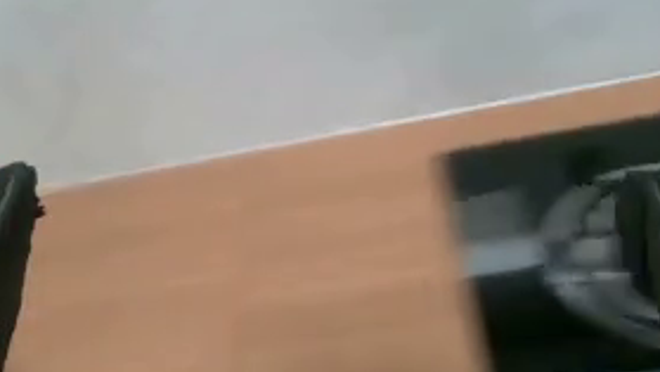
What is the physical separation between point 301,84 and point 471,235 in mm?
254

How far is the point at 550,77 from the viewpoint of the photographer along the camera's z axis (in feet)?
2.74

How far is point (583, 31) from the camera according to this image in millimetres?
803

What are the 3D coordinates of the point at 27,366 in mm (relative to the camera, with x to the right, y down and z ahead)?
(-272, 161, 665)

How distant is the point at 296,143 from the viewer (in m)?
0.86

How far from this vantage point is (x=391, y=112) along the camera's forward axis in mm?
848

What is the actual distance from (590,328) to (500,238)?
0.400ft

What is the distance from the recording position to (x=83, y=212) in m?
0.84

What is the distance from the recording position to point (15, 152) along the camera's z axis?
0.82 m

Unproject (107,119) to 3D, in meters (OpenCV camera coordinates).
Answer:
(-0.246, -0.073, 0.833)

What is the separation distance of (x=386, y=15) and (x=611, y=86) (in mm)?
252

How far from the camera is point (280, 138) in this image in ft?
2.82

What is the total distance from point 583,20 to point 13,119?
61.2 cm

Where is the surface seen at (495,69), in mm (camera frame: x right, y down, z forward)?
(171, -121, 824)

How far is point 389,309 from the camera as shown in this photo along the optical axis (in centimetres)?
64.2

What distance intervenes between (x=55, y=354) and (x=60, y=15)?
334 millimetres

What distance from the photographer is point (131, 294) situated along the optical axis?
71.7cm

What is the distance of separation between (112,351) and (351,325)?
213 millimetres
